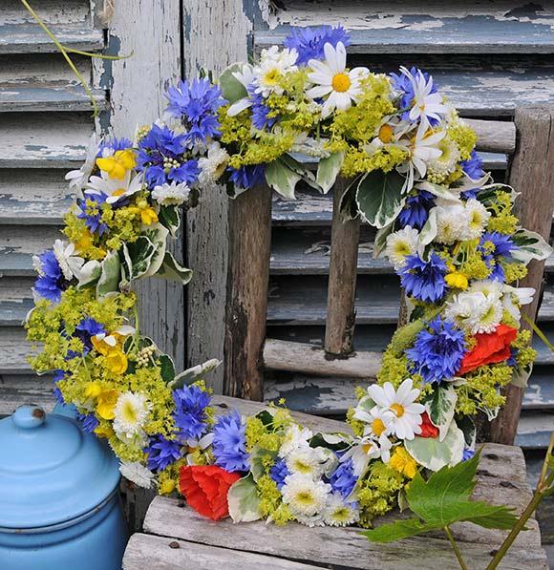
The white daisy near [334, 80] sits 0.831 metres from the camera.
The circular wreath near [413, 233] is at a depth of 0.853 metres.
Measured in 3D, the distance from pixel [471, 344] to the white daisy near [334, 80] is 0.201 metres.
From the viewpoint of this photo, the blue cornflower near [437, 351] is 0.841 metres away.
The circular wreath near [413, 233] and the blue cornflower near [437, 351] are 0.083 metres apart.
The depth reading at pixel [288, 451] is 0.860 metres.
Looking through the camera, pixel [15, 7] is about 0.934 metres away.
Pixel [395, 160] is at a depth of 0.836 metres.
